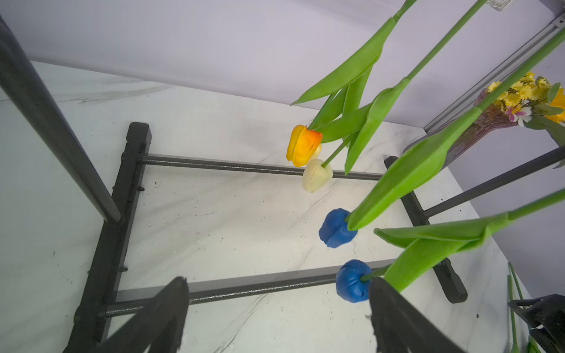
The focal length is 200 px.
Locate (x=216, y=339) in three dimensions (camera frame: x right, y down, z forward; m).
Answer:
(-0.080, 0.186, 0.252)

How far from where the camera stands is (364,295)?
19.0 cm

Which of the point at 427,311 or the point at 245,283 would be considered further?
the point at 427,311

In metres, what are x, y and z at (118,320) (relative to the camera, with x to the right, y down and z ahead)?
(-0.183, 0.150, 0.228)

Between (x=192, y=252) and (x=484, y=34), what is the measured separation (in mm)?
782

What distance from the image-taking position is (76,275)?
0.768 feet

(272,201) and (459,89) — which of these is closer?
(272,201)

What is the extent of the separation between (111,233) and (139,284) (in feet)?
0.221

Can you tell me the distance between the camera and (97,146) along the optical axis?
30.9 centimetres

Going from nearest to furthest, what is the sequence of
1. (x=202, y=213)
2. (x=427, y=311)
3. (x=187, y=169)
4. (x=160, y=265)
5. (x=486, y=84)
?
(x=160, y=265)
(x=202, y=213)
(x=187, y=169)
(x=427, y=311)
(x=486, y=84)

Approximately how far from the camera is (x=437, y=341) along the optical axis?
0.063m

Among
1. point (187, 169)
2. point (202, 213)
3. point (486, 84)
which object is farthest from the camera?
point (486, 84)

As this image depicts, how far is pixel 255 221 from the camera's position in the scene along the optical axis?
343 millimetres

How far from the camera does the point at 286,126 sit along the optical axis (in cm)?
48.4

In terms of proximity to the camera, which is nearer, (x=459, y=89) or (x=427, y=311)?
(x=427, y=311)

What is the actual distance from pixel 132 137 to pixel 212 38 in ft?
0.757

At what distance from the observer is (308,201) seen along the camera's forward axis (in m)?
0.401

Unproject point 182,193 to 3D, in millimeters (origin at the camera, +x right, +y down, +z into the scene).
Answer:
(-158, 25, 321)

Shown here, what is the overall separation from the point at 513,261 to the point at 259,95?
0.802m

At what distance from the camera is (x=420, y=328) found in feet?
0.223

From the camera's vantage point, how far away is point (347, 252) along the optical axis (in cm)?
37.7

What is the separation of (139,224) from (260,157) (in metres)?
0.223

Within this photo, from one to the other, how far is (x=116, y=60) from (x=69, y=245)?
32.9 centimetres
